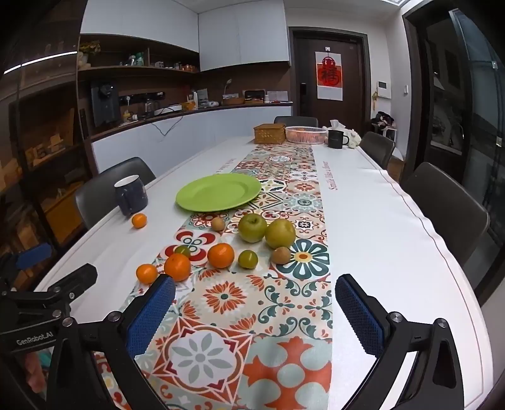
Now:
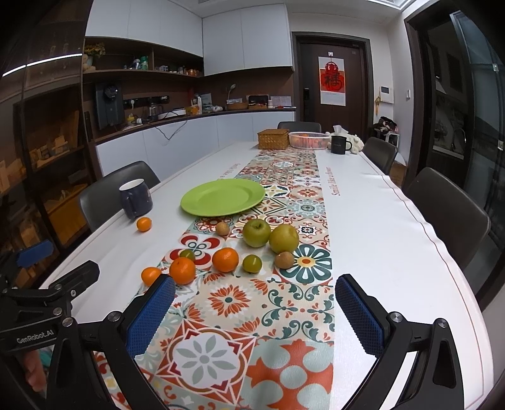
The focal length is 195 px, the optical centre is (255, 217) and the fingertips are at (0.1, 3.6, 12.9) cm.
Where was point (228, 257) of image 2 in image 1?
[223, 252]
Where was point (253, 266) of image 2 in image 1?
[249, 262]
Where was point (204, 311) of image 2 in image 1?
[200, 308]
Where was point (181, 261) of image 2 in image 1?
[176, 257]
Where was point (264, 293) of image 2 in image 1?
[260, 289]
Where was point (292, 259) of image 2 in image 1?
[288, 254]
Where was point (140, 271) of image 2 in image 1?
[135, 268]
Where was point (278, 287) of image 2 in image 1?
[274, 283]
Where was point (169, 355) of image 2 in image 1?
[164, 354]
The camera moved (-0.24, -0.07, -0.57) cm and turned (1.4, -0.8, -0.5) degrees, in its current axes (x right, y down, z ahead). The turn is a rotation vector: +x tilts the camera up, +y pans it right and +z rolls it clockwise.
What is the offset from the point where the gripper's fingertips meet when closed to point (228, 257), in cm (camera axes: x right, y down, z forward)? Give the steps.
Same point in image 1: (223, 252)
Lens distortion: small
Without the rotation = (223, 252) rotated by (-1.4, 0.8, 0.5) degrees = (225, 257)
Shift in x = 225 − 228 = -3 px, too small to triangulate
Depth by eye ≈ 27.6 cm
Right of the camera ≈ -4.0 cm
Down from the camera ≈ 5.8 cm
Offset = (right, down, depth) − fingertips = (-4.0, 5.8, 27.6) − (0.1, 3.6, 12.9) = (-4.1, 2.2, 14.7) cm
Between the fingers? no
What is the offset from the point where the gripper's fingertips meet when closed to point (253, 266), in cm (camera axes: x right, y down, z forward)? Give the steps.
Same point in image 1: (249, 262)
Lens distortion: small
Without the rotation = (249, 262) rotated by (-1.4, 0.8, 0.5) degrees = (251, 267)
Shift in x = 251 − 253 = -2 px, too small to triangulate
Depth by eye ≈ 27.8 cm
Right of the camera ≈ -0.3 cm
Down from the camera ≈ 7.2 cm
Offset = (right, down, depth) − fingertips = (-0.3, 7.2, 27.8) − (0.1, 3.6, 12.9) = (-0.4, 3.6, 14.9) cm
Between the fingers? no
